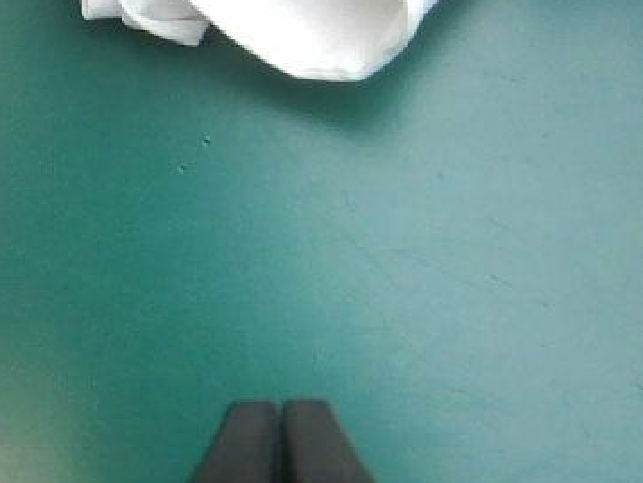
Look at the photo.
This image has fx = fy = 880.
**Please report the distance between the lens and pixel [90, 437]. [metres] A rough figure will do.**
roughly 0.31 metres

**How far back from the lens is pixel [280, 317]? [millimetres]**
roughly 309 millimetres

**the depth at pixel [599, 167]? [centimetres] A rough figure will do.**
roughly 31 centimetres

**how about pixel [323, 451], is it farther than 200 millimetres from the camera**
no

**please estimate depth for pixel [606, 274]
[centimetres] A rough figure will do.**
roughly 31 centimetres

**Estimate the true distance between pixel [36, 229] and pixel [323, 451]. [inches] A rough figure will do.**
roughly 10 inches

